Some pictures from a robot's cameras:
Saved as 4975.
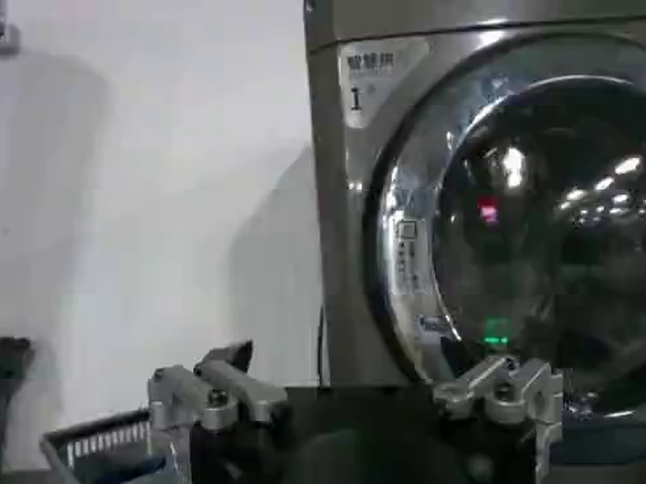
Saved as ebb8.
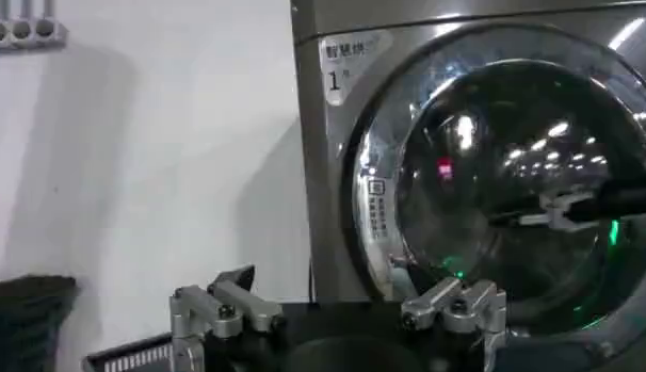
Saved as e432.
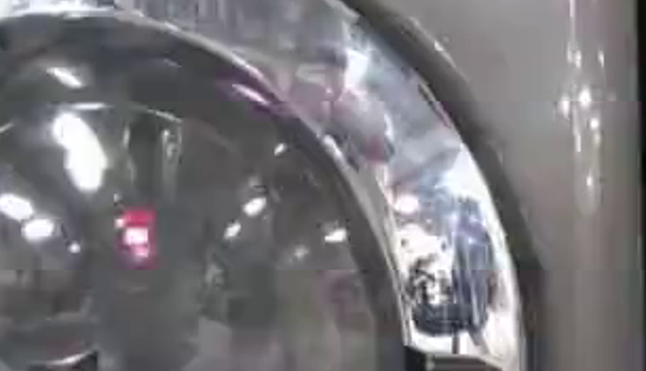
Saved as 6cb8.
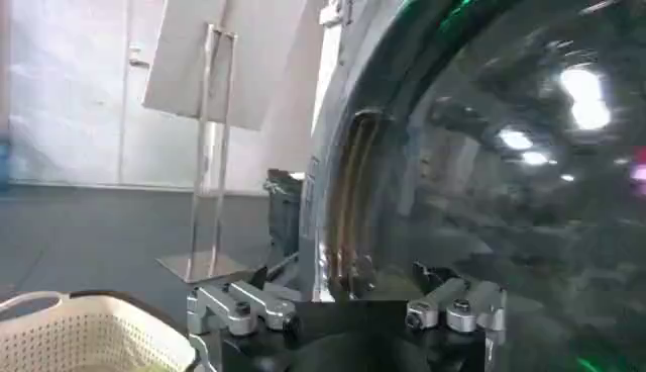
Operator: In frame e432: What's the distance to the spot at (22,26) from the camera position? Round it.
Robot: About 0.49 m
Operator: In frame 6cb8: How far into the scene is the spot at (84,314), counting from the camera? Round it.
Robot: About 0.61 m
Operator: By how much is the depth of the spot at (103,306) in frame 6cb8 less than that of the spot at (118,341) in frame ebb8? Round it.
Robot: 0.51 m
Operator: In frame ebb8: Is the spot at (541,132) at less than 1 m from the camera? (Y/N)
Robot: Y
